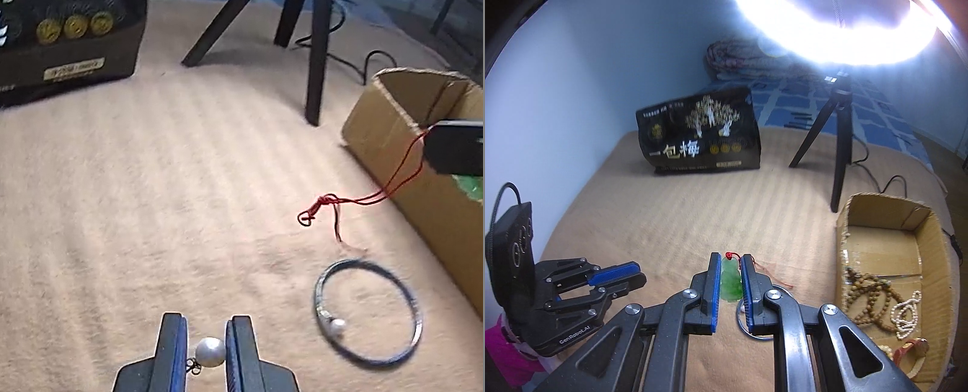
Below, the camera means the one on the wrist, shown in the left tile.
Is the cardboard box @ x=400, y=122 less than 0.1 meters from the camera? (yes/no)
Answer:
No
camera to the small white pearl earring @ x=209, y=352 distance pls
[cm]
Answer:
Roughly 11.4 centimeters.
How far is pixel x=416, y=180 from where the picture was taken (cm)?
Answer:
The depth is 28.8 centimeters.
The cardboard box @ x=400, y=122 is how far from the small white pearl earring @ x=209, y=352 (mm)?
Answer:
roughly 228 millimeters
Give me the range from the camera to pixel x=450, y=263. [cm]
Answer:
I'd estimate 27.9 centimeters.
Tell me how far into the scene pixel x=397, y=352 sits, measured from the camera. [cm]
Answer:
Roughly 23.0 centimeters.
